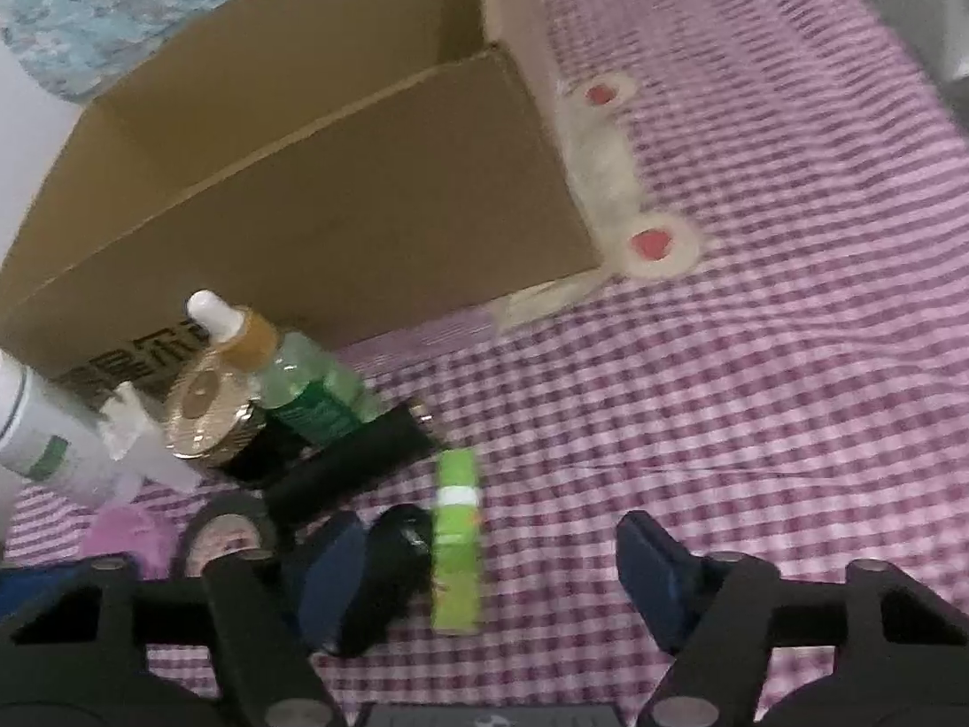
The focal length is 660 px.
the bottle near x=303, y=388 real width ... 1.1 inches
